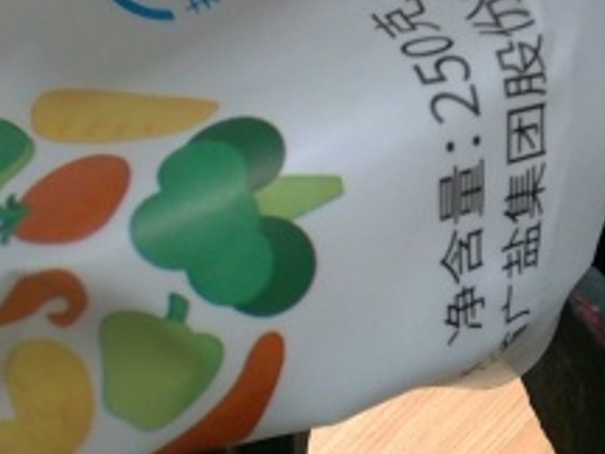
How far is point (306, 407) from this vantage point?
0.207 feet

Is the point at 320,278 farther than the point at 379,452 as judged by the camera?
No

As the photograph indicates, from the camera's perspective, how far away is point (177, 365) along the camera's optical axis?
0.06 meters

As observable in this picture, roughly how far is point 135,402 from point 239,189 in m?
0.02

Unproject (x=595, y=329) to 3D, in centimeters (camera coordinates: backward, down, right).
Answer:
(-7.3, 1.3, 3.7)

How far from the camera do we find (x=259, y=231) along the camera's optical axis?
58mm

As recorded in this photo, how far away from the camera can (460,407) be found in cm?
28.6

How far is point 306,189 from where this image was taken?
5.7 centimetres

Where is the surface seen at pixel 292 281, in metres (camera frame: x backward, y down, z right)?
(-0.059, 0.005, -0.001)

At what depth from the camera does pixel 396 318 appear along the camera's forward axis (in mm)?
62

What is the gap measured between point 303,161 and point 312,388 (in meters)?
0.02

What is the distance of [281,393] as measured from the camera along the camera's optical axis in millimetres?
62

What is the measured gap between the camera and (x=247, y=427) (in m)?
0.06

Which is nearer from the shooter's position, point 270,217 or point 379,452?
point 270,217

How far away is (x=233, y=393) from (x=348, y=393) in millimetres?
12
